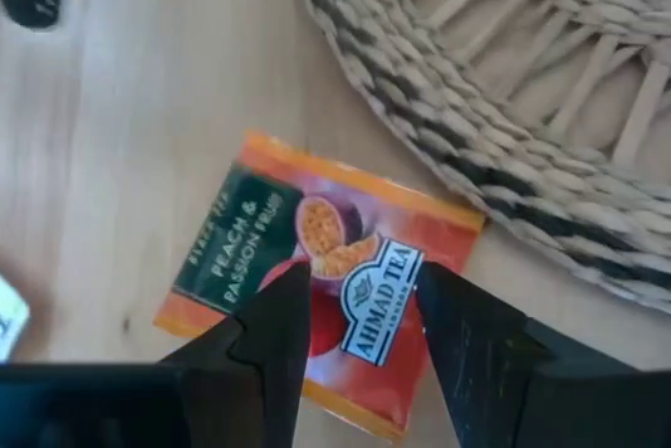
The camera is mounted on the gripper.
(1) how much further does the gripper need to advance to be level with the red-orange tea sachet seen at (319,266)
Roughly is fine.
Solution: 17mm
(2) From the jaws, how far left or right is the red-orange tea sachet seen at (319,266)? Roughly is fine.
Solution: Left 15mm
